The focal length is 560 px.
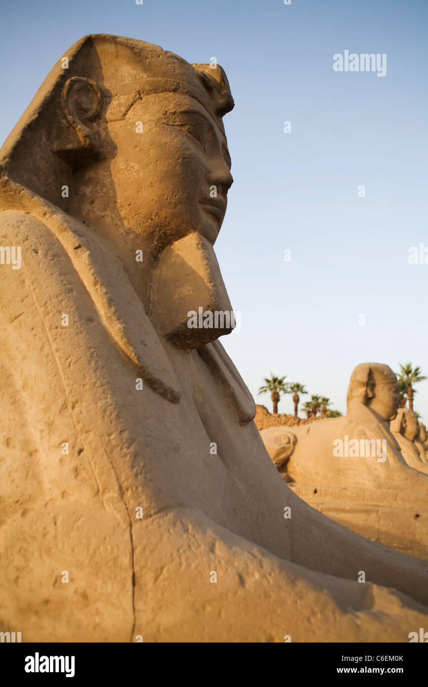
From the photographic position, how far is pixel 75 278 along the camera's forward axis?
194 cm

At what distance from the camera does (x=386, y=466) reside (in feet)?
21.8

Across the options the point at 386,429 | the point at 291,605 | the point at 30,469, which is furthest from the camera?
the point at 386,429

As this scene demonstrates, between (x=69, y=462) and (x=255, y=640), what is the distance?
0.70 m

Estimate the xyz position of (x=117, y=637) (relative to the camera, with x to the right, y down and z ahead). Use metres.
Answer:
(-0.25, 0.77, 1.47)

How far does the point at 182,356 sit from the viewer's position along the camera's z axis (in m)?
2.43

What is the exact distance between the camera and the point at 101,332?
6.07 ft

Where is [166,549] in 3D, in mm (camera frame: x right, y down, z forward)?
(-129, 559, 1523)

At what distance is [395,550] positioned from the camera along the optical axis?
265cm

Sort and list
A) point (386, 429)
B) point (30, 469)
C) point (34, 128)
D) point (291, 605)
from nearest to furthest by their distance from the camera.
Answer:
point (291, 605) → point (30, 469) → point (34, 128) → point (386, 429)

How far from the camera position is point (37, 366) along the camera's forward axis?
1.77 meters

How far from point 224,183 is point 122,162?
18.1 inches

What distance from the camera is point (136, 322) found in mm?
1998

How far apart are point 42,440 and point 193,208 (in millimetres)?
1161

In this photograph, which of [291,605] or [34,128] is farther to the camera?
[34,128]

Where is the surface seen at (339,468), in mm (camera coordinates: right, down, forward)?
(1580, 1574, 7070)

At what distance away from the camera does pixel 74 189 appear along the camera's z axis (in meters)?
2.43

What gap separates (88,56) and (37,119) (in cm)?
40

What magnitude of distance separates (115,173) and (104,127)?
0.21 metres

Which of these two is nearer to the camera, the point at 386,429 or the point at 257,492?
the point at 257,492

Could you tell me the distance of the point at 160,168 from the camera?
229 centimetres

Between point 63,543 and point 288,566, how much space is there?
2.09 ft

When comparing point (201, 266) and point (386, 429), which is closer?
point (201, 266)
